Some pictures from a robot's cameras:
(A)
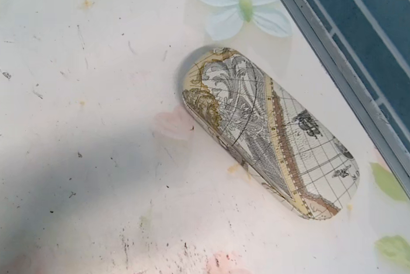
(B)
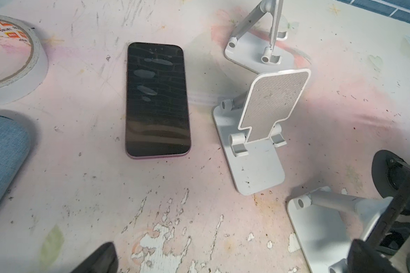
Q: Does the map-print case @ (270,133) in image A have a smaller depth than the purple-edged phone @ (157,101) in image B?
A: yes
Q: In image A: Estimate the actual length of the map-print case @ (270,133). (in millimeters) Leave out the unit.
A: 155
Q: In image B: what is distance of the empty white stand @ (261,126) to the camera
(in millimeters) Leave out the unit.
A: 264
